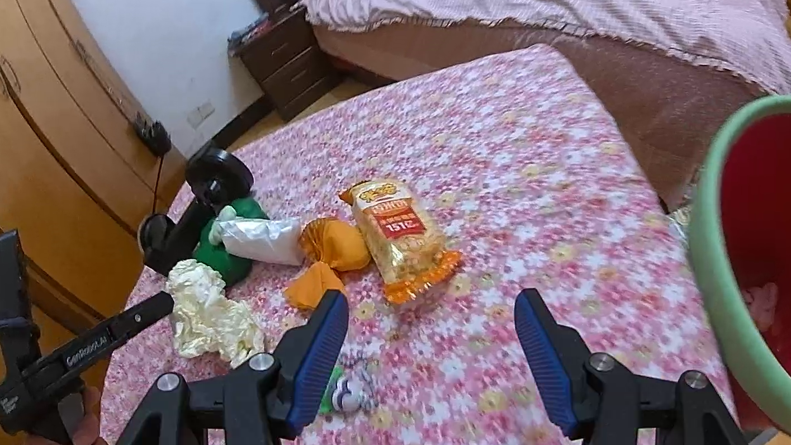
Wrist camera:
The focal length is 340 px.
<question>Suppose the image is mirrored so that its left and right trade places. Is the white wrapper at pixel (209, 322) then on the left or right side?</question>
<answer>Right</answer>
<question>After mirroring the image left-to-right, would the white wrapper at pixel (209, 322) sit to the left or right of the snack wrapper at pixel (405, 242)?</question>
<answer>Right</answer>
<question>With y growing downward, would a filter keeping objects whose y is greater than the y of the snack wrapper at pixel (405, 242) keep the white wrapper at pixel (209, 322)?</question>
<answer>Yes</answer>
